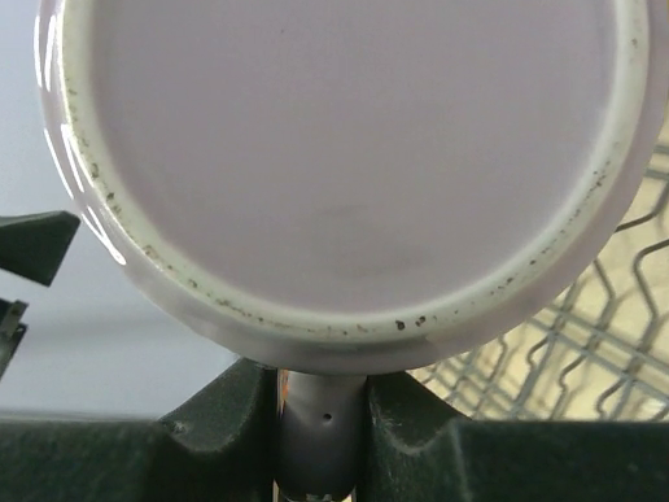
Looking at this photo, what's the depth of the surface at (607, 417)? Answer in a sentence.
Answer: The camera is separated from the surface at (607, 417) by 309 mm.
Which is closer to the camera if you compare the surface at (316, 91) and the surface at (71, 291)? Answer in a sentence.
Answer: Between the surface at (316, 91) and the surface at (71, 291), the one more in the foreground is the surface at (316, 91).
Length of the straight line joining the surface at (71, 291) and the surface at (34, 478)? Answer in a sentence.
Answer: The distance from the surface at (71, 291) to the surface at (34, 478) is 830 mm.
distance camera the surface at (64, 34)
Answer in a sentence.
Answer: The surface at (64, 34) is at a depth of 83 mm.
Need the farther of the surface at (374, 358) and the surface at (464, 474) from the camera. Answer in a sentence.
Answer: Seen from the camera, of the surface at (374, 358) and the surface at (464, 474) the further one is the surface at (374, 358).
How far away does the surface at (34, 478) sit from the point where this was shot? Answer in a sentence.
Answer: The camera sees the surface at (34, 478) at a depth of 31 mm.
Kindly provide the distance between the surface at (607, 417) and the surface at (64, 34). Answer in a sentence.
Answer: The distance separating the surface at (607, 417) and the surface at (64, 34) is roughly 338 mm.
